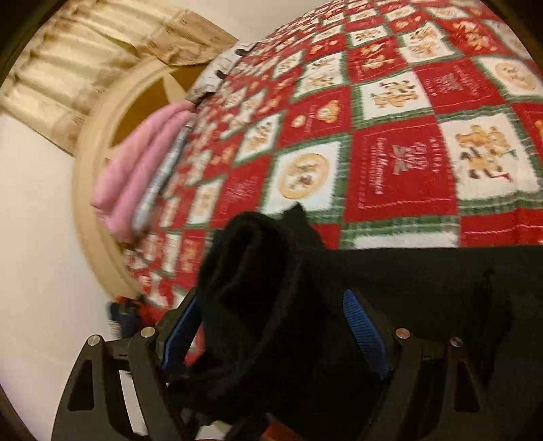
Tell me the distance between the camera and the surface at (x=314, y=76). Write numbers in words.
Ten inches
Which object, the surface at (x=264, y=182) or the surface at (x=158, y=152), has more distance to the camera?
The surface at (x=158, y=152)
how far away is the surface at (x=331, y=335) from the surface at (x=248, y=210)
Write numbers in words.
Six inches
